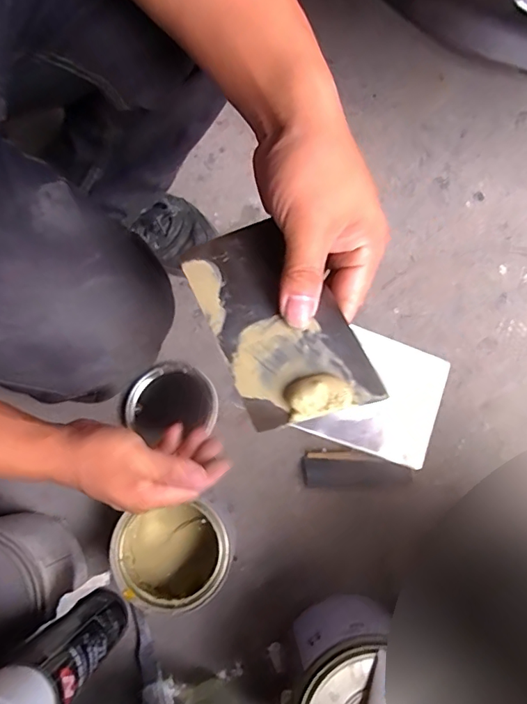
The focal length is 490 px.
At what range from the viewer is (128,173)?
540 mm

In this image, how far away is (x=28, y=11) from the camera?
36.1 cm

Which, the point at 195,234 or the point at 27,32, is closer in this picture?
the point at 27,32

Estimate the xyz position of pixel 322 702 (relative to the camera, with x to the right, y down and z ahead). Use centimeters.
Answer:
(5.5, 32.6, 44.8)

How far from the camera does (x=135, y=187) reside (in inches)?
22.13

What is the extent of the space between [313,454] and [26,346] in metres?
0.396

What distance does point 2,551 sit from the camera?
1.645 feet

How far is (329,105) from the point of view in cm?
26.9

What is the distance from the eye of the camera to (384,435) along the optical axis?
330 mm

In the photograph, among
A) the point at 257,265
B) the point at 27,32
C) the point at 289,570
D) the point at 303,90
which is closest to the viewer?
the point at 303,90

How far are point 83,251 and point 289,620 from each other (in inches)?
19.80

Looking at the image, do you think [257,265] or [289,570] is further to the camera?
[289,570]

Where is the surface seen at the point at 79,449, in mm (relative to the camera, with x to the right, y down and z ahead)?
(-136, 73, 364)

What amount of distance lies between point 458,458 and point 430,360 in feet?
1.306

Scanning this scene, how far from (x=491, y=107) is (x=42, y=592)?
888 millimetres

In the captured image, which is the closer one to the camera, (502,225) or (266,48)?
(266,48)

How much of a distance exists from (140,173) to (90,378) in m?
0.250

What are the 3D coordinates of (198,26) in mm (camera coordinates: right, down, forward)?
(-36, -177, 275)

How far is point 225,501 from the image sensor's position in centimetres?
62.6

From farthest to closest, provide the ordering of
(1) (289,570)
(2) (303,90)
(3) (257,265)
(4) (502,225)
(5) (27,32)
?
(4) (502,225), (1) (289,570), (5) (27,32), (3) (257,265), (2) (303,90)

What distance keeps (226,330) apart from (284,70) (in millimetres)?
140

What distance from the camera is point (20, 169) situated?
0.401 meters

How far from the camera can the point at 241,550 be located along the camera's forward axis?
61.8 cm
